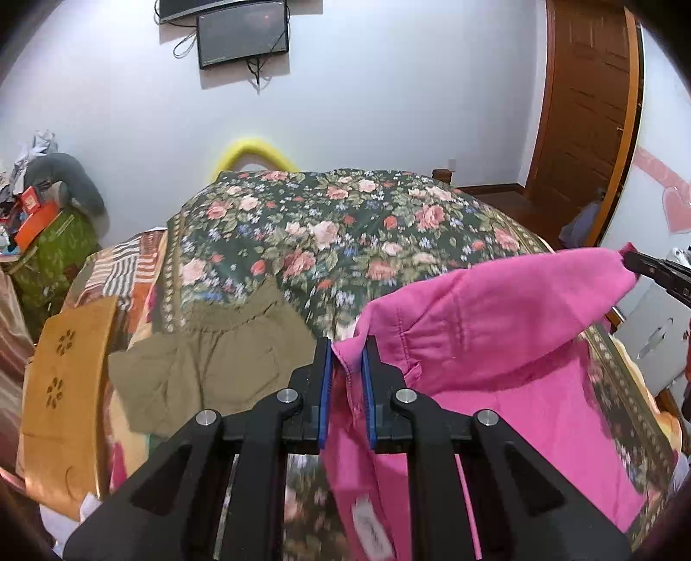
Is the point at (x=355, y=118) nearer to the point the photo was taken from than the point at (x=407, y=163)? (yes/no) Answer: Yes.
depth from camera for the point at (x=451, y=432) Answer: It's about 6.5 cm away.
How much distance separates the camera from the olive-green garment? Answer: Looks like 32.6 cm.
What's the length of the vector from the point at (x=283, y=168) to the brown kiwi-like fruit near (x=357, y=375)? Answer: I can't tell, because I don't see any brown kiwi-like fruit.
